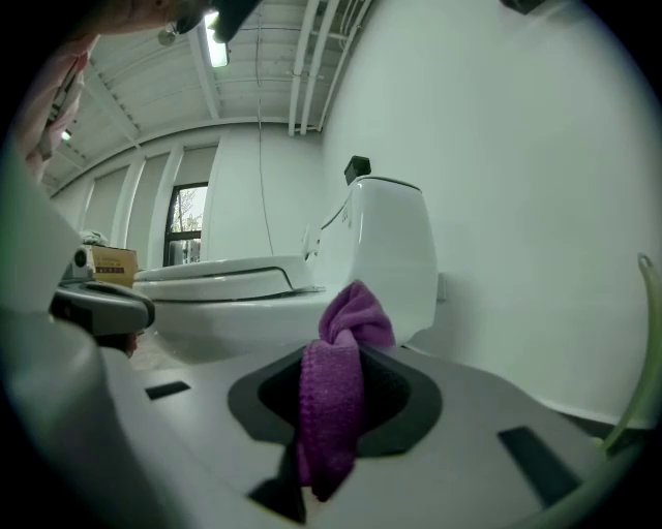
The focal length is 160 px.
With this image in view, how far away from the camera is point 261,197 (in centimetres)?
178.3

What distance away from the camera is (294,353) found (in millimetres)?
79

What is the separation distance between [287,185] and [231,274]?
2030 mm

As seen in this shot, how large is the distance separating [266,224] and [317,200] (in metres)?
0.714

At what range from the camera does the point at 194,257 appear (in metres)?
1.710

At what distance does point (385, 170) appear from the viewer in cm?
70.3

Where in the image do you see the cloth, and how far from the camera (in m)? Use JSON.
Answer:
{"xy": [336, 398], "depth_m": 0.069}

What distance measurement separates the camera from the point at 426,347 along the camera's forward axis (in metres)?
0.489

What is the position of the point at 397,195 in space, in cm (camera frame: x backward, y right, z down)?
(-28.3, 12.2, -13.4)

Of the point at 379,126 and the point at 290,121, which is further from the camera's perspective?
the point at 290,121

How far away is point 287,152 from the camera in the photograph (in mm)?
1919

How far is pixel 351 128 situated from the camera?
103.1 centimetres

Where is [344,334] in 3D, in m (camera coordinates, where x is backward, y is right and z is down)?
(-0.097, 0.006, 0.046)

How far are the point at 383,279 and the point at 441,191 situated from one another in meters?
0.414

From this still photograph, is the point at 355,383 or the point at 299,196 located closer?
the point at 355,383

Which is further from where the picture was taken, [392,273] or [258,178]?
[258,178]

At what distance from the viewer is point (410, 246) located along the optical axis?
0.269 metres

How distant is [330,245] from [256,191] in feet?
6.047
